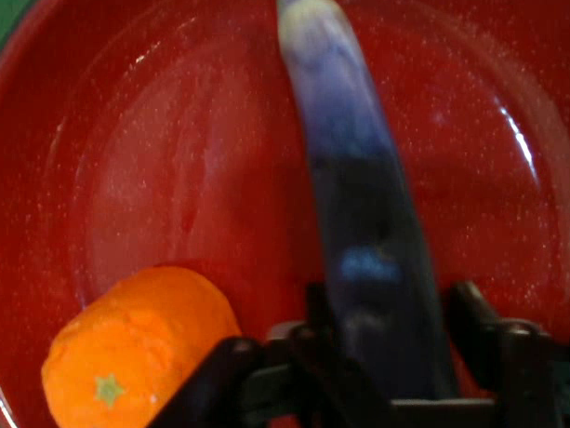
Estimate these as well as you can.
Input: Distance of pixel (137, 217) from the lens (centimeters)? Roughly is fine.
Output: About 22 cm
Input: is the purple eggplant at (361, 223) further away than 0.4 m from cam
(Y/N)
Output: N
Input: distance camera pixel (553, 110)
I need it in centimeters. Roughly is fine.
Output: About 19 cm
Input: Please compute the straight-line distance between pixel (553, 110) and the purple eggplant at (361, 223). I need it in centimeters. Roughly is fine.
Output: About 8 cm
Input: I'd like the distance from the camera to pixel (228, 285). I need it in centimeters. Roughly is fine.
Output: About 22 cm
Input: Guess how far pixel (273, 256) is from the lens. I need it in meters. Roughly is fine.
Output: About 0.22 m
